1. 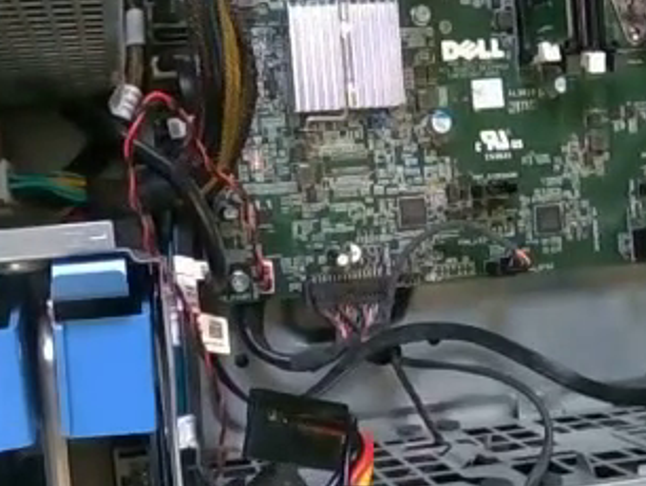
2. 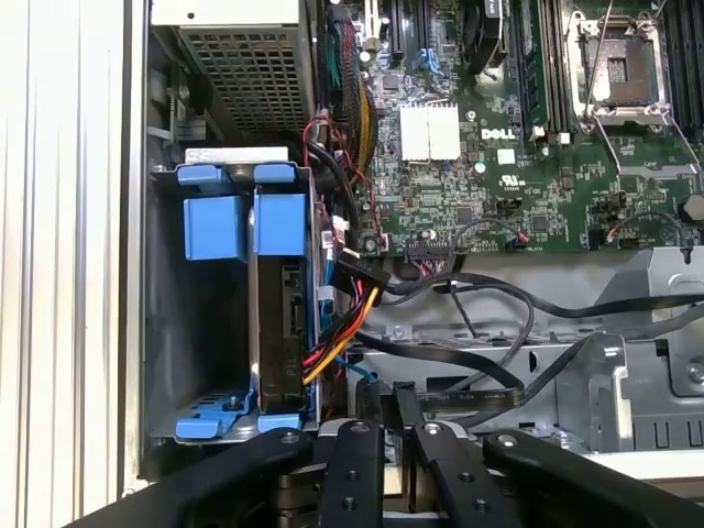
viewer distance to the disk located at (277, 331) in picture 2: 186 millimetres
